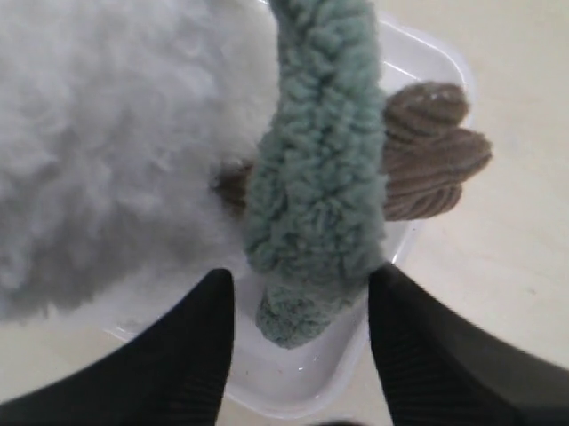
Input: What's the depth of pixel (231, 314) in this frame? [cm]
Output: 11.3
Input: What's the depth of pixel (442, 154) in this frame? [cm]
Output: 10.3
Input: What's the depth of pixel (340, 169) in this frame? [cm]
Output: 8.8
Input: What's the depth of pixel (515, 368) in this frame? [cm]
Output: 6.5
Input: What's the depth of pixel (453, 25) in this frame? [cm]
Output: 22.7
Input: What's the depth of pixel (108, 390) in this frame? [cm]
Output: 6.1
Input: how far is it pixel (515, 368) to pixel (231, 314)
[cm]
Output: 6.7
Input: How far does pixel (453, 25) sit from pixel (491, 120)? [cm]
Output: 5.3
